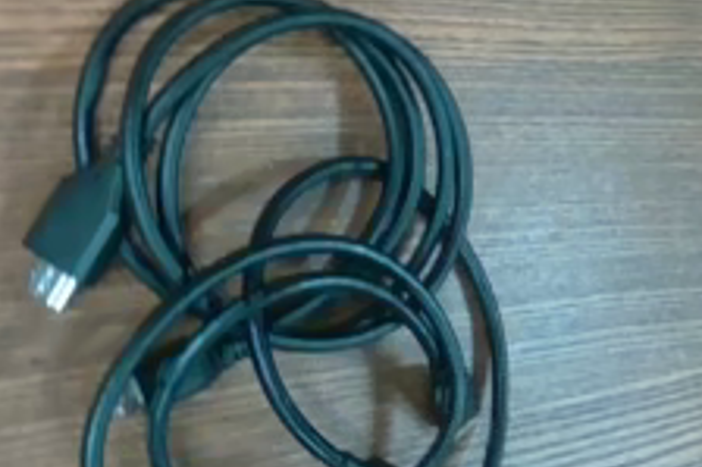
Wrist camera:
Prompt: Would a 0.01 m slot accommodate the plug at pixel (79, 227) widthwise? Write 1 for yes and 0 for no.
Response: 0

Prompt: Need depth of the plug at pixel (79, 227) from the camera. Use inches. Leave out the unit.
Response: 10.2

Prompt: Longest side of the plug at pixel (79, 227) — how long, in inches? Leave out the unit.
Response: 1.5

